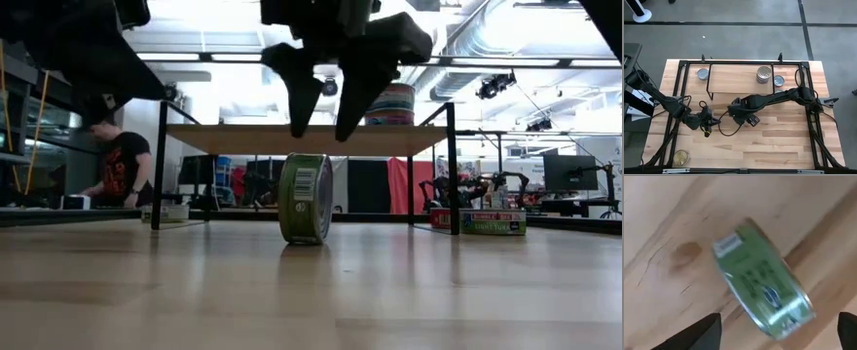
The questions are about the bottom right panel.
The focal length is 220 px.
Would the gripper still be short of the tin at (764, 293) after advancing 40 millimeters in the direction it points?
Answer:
No.
